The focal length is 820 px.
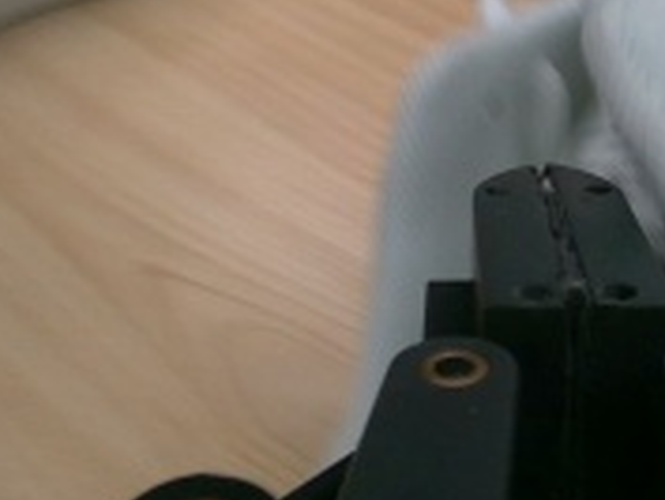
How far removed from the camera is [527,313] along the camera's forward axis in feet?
0.250

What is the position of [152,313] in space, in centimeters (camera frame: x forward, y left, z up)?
(22.7, 4.6, -1.6)

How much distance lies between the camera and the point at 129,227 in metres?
0.242

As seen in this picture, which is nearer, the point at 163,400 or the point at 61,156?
the point at 163,400

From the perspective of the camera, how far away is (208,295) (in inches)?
8.91

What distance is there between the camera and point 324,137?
0.808ft

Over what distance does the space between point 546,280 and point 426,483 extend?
1.15 inches

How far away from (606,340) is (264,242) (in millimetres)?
163

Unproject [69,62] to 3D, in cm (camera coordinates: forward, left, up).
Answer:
(28.2, 8.5, 6.2)

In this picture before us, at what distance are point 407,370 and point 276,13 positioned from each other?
0.742 ft

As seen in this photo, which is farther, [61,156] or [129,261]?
[61,156]

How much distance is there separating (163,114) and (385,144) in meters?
0.071

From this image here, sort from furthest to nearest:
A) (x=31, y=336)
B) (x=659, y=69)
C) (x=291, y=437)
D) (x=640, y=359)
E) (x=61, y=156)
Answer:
(x=61, y=156) → (x=31, y=336) → (x=291, y=437) → (x=659, y=69) → (x=640, y=359)

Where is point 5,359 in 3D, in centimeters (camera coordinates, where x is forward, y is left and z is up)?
(22.8, 8.2, -2.7)

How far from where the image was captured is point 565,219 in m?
0.092

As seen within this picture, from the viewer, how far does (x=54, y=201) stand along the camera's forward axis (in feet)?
0.830

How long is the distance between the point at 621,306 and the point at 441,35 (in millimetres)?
199

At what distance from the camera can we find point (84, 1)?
0.972 ft

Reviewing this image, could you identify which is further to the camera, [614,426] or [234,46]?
[234,46]

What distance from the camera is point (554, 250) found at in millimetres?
85

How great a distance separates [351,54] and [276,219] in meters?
0.064

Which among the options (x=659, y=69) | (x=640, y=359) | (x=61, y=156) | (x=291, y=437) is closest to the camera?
(x=640, y=359)

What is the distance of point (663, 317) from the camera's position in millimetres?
73
